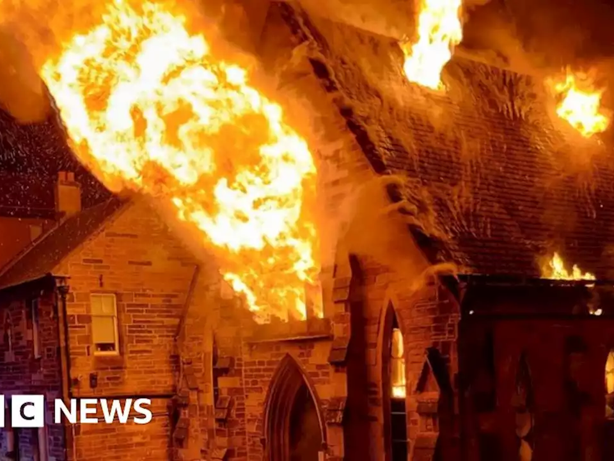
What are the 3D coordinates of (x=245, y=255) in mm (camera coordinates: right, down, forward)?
(-1150, 476, 15213)

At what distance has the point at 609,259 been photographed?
14.2 metres

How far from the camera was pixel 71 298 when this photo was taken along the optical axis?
20104 millimetres

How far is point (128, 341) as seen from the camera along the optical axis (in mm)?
20657

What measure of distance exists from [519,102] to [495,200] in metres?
3.73

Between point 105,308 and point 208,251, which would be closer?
point 208,251

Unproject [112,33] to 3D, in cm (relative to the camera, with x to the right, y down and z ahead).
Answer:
(-345, -350, 1440)

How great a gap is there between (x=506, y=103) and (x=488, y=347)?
6.18 metres

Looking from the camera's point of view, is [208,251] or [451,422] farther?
[208,251]

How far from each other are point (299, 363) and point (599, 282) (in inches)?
207

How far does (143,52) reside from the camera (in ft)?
47.9

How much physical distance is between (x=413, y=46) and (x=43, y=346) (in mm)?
12006

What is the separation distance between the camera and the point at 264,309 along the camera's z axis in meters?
15.2

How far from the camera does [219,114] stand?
1448 cm

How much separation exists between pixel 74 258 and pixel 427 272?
11449 millimetres

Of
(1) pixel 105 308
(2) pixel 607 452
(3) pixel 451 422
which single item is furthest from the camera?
(1) pixel 105 308

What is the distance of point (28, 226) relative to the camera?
34.0 meters

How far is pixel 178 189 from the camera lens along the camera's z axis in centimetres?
1529

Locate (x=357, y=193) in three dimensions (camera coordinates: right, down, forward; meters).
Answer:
(0.81, -0.61, 13.03)

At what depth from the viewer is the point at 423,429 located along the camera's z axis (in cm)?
1163

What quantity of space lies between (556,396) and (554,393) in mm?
67

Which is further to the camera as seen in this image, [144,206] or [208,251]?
[144,206]

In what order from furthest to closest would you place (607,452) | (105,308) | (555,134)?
(105,308)
(555,134)
(607,452)
